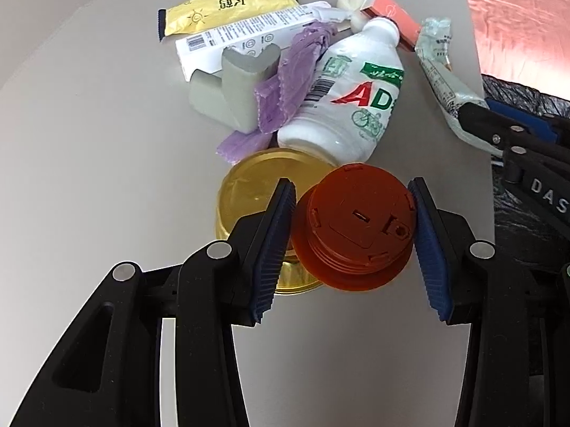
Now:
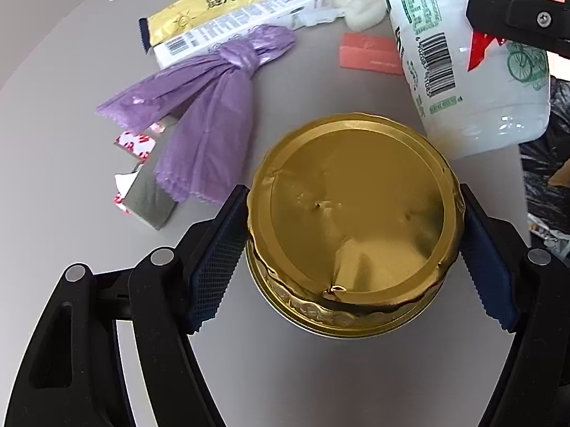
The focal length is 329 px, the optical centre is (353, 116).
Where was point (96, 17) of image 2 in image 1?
[112, 9]
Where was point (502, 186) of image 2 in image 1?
[477, 185]
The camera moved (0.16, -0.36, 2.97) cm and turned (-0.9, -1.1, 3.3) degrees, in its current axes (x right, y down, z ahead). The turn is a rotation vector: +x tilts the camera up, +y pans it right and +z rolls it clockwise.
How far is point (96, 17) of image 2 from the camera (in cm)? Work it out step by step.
In image 1: (112, 9)
Lens distortion: too large to triangulate
Depth ~ 27.7 cm
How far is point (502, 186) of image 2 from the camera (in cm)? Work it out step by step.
In image 1: (477, 185)
Lens distortion: too large to triangulate
Depth ~ 18.8 cm
